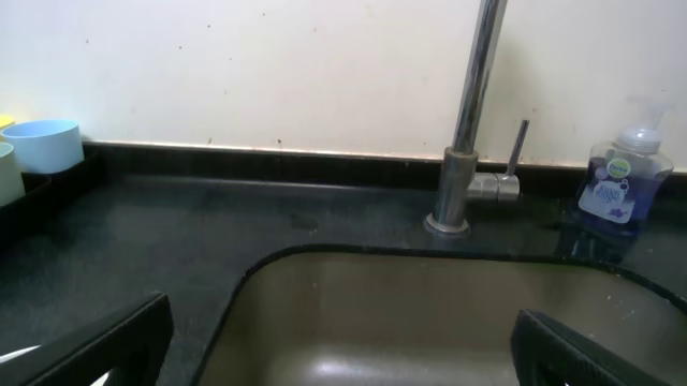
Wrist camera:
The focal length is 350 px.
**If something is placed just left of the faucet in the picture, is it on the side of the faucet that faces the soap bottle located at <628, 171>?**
No

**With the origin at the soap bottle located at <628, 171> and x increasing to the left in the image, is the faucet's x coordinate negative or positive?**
Positive

